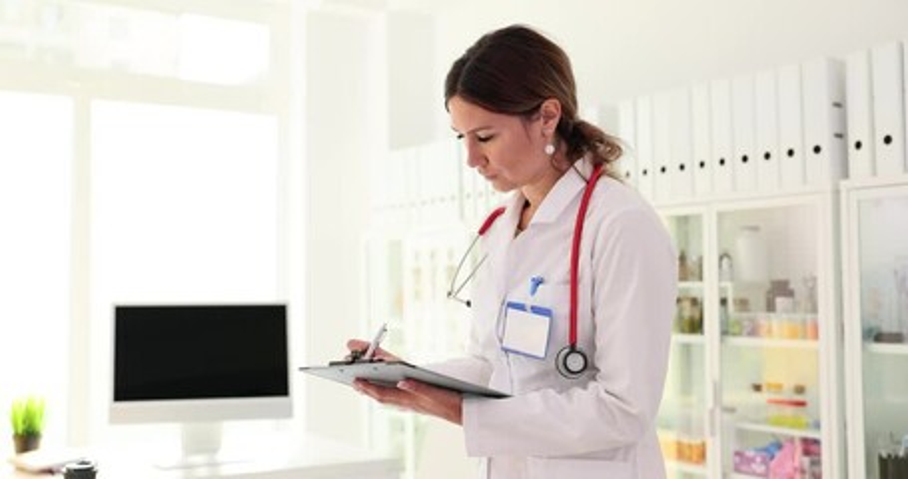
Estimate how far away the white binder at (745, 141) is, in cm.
282.4
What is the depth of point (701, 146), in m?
2.96
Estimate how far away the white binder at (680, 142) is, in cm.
302.5
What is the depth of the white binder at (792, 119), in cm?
268.2
